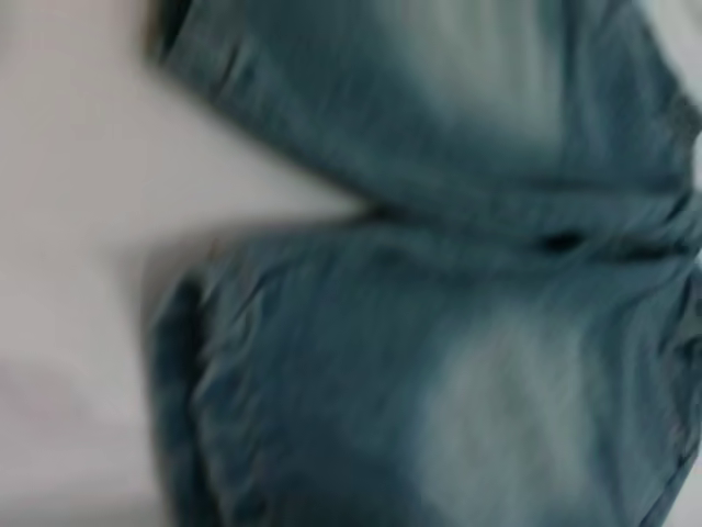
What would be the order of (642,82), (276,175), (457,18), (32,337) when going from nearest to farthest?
1. (32,337)
2. (276,175)
3. (457,18)
4. (642,82)

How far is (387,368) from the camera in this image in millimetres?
234

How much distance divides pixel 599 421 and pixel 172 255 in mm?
279

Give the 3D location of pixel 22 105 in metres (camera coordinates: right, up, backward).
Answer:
(-0.071, 0.036, -0.150)

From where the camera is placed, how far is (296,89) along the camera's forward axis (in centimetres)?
21.6

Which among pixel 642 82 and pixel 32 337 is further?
pixel 642 82

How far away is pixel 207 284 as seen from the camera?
0.590ft

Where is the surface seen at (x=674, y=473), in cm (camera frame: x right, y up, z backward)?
(21.9, -13.8, -44.7)

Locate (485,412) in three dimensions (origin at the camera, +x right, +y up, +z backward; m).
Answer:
(0.059, -0.061, -0.280)

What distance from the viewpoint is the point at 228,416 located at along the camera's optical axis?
7.10 inches

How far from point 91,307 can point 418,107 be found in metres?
0.163

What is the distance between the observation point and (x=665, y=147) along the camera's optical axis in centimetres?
48.8

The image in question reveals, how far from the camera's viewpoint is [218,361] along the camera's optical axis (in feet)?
0.589

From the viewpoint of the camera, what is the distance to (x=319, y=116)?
223mm

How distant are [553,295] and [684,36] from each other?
425 millimetres

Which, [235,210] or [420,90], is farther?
[420,90]

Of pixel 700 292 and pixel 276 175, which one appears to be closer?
pixel 276 175

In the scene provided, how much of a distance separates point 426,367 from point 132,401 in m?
0.122

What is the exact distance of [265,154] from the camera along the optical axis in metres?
0.204

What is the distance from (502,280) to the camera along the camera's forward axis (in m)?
0.304

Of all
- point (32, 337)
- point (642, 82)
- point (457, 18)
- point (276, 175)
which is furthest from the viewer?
point (642, 82)

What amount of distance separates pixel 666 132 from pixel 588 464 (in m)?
0.277

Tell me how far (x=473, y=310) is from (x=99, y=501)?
17.4 centimetres
